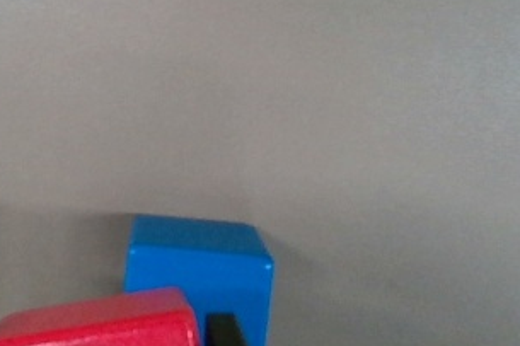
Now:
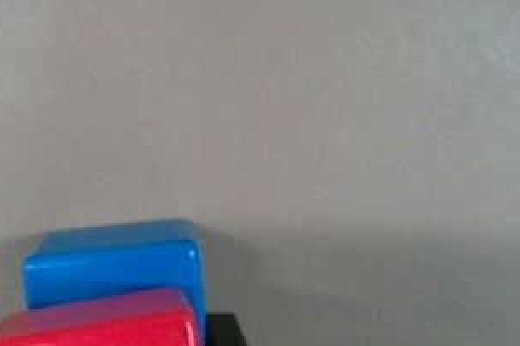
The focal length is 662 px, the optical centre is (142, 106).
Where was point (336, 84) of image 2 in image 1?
[409, 134]
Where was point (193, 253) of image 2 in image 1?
[269, 266]
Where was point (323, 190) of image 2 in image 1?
[376, 222]
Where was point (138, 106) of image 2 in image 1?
[233, 121]
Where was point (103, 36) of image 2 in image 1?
[214, 54]
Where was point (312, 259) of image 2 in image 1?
[354, 278]
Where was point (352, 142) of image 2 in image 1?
[411, 187]
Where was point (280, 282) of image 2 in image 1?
[323, 291]
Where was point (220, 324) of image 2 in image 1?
on the gripper
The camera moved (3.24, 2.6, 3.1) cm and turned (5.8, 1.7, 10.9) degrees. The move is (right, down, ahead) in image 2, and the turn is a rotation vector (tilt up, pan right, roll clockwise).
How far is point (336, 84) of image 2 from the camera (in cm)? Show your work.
Same point in image 1: (409, 134)
Lens distortion: small
With the camera's turn undone = (409, 134) rotated by (-5.8, -1.7, -10.9) degrees = (395, 151)
Shift in y = 151 - 84 = 67 px
Pixels from centre = 151 - 106 = 45 px
Depth = (focal length · move down - pixels from centre · move ahead) / shift = (662 · 2.6 - 45 · 3.1) / 67 = (1721.2 - 139.5) / 67 = 1581.7 / 67 = 23.6 cm
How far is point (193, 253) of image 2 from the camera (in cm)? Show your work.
Same point in image 1: (269, 266)
Lens distortion: small
With the camera's turn undone = (269, 266) rotated by (-5.8, -1.7, -10.9) degrees = (287, 311)
Shift in x = 287 - 193 = 94 px
Pixels from centre = 287 - 142 = 145 px
Depth = (focal length · move right - pixels from centre · move ahead) / shift = (662 · 3.24 - 145 · 3.1) / 94 = (2144.88 - 449.5) / 94 = 1695.38 / 94 = 18.0 cm
